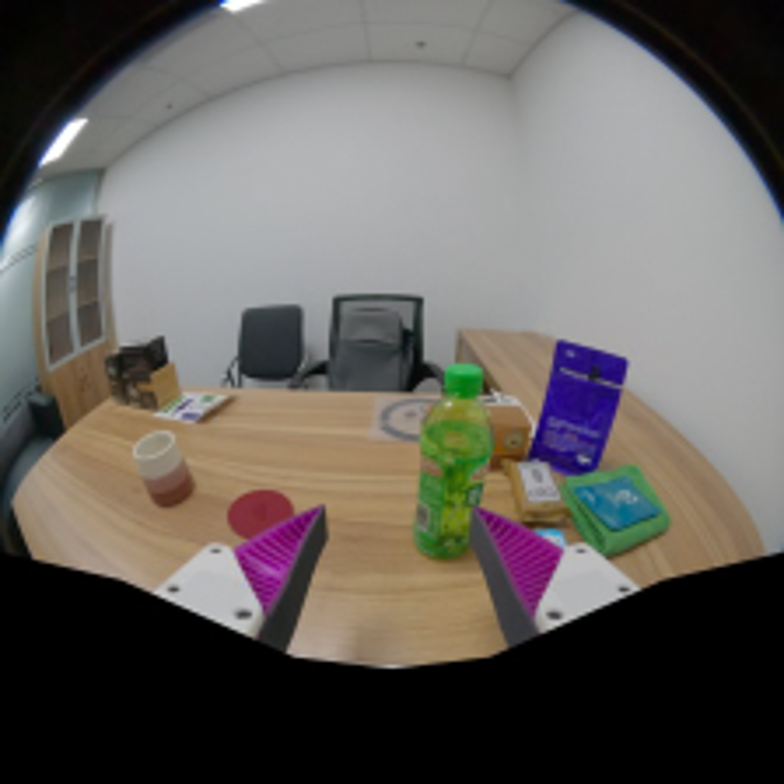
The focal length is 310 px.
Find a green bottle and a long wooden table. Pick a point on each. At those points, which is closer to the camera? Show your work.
Green bottle: at (453, 467), depth ~ 23.8 cm
Long wooden table: at (351, 449), depth ~ 48.2 cm
Comparison: 23.8 < 48.2
Closer to the camera: green bottle
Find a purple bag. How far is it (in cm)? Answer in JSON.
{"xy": [579, 404], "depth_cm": 38.5}
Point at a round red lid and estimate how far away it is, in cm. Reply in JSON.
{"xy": [267, 512], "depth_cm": 33.7}
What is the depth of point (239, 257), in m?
1.490
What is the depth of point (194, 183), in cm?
126.6
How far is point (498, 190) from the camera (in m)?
1.386
